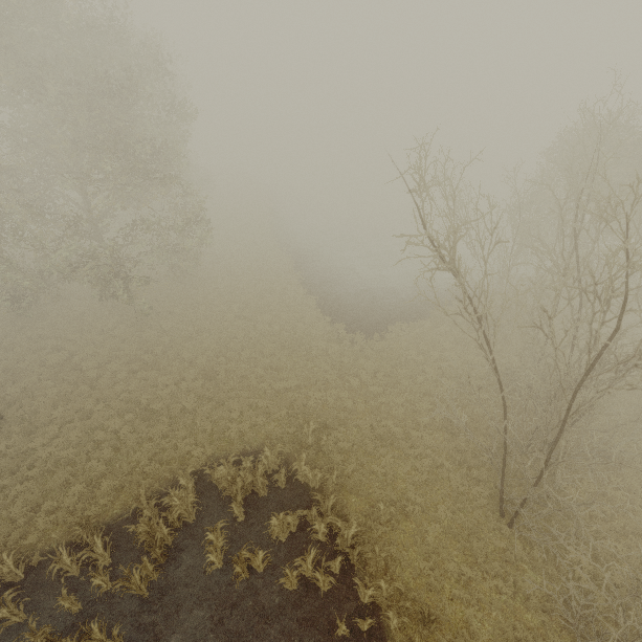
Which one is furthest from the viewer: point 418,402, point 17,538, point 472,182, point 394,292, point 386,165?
point 386,165

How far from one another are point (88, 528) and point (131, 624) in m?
3.29

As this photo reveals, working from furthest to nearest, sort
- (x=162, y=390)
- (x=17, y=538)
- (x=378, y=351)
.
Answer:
(x=378, y=351), (x=162, y=390), (x=17, y=538)

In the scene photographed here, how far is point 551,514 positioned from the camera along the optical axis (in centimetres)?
1190

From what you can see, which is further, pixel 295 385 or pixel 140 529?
pixel 295 385

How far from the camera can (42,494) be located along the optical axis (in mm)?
13223

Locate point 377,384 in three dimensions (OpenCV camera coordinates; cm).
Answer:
(294, 329, 1731)

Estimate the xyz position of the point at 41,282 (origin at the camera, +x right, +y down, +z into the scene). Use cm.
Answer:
(-1724, -241, 2085)

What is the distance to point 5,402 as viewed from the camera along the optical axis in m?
16.9

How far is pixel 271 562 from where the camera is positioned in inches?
439

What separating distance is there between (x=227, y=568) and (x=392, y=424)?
8429 millimetres

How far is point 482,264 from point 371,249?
10.2 meters

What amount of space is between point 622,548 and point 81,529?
58.5ft

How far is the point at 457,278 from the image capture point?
8494 millimetres

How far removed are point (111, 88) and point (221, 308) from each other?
43.1 ft

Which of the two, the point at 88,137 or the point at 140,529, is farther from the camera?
the point at 88,137

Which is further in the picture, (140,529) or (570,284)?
(570,284)

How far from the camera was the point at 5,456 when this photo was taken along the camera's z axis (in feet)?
47.1

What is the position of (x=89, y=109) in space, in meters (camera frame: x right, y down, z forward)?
(-11.15, -10.21, 16.38)

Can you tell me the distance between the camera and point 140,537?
35.6ft
